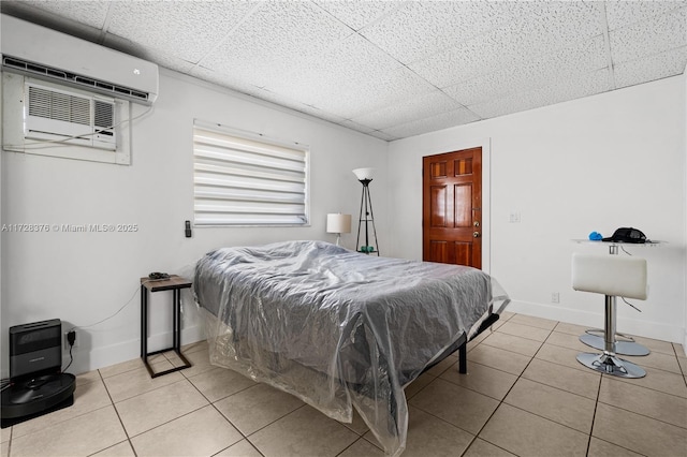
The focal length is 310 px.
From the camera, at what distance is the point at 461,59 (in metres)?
2.58

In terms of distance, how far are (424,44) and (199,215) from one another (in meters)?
2.48

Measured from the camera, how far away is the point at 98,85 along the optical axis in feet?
7.52

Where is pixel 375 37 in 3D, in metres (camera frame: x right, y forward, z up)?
(0.23, 2.27, 1.40)

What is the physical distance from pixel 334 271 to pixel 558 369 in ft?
6.12

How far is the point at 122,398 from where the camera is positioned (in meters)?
2.00

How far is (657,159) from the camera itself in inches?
117

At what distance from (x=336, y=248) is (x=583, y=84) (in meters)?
2.93

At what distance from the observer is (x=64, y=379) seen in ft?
6.59

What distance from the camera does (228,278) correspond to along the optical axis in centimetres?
232

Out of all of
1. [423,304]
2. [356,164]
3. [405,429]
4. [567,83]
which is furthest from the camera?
[356,164]

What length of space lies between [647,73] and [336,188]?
3327mm

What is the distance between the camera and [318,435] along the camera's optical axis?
1645mm

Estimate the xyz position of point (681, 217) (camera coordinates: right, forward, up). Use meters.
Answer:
(3.12, 2.88, 0.10)

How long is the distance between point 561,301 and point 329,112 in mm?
3488

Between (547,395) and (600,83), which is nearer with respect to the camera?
(547,395)

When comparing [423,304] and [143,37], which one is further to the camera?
[143,37]

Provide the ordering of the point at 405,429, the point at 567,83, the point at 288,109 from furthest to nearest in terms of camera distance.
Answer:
the point at 288,109
the point at 567,83
the point at 405,429

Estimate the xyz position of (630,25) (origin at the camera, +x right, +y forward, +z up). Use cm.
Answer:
(197, 214, 139)

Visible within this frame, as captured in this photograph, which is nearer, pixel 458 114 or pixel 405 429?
pixel 405 429

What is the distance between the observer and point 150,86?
2449mm

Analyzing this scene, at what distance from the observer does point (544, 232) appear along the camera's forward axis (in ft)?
12.0

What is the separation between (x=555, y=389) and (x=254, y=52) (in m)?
3.29
